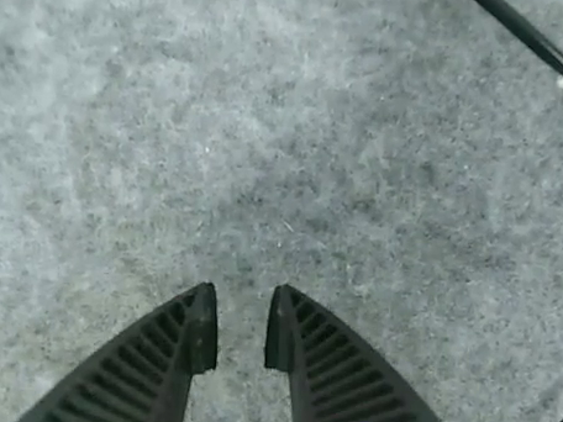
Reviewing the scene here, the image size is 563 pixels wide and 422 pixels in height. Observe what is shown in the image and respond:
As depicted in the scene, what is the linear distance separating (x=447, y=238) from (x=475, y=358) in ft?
0.115

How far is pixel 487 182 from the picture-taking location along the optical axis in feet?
0.531

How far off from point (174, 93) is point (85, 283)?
5.5 cm

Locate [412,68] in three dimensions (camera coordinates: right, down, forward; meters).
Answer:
(0.036, -0.039, 0.157)

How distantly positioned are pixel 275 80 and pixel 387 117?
1.27 inches

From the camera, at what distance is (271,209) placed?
15.1 centimetres

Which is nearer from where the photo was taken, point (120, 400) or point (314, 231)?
point (120, 400)

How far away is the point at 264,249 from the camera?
0.151 meters

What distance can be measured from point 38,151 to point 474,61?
120 millimetres

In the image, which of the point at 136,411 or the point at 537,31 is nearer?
the point at 136,411

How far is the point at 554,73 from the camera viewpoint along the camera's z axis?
164mm

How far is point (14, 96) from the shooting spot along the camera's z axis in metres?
0.139

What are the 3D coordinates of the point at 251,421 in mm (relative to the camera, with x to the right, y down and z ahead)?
(-8, 57, 152)

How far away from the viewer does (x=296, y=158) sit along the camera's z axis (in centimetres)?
15.2

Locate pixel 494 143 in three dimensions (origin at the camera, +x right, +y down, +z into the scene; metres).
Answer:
(0.059, -0.019, 0.162)

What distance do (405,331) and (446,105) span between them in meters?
0.064

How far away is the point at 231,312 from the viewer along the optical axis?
150mm

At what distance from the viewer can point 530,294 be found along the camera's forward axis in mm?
165

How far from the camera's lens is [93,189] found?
0.469 feet
